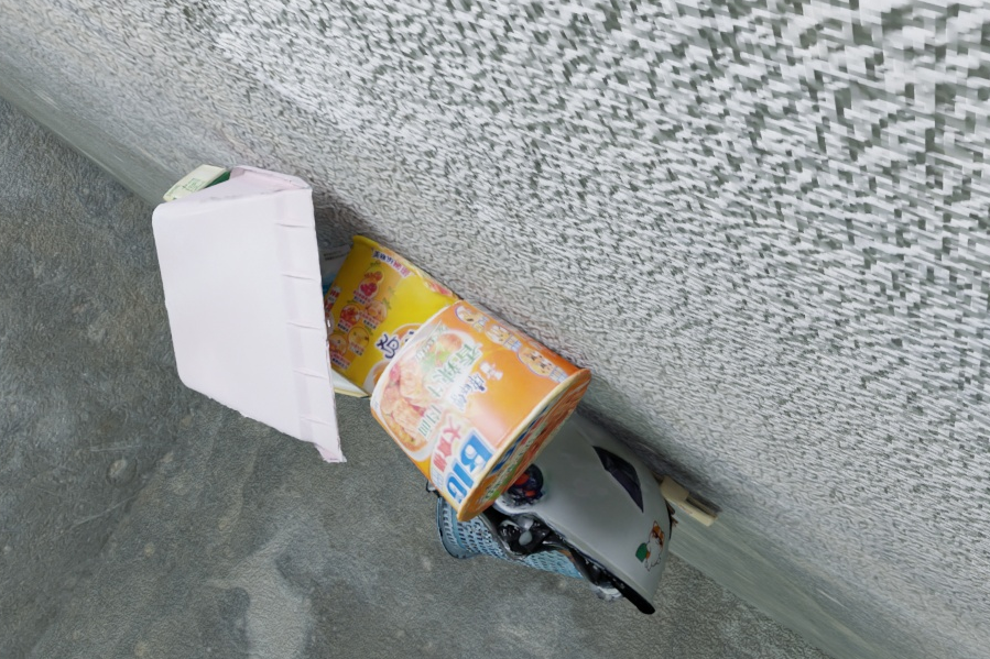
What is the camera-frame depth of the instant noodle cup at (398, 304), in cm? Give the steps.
Edges: (421, 269), (336, 391)
True size across the line of sight ≈ 12.9 cm
Size in pixels = sqrt((421 - 336)^2 + (391 - 269)^2) = 149 px
Focal length ≈ 1010 px
Depth = focal length * true size / size in pixels = 1010 * 12.9 / 149 = 87.4 cm
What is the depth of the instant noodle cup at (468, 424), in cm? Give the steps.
Edges: (580, 367), (457, 519)
True size across the line of sight ≈ 15.0 cm
Size in pixels = sqrt((580 - 457)^2 + (519 - 367)^2) = 196 px
Depth = focal length * true size / size in pixels = 1010 * 15.0 / 196 = 77.3 cm
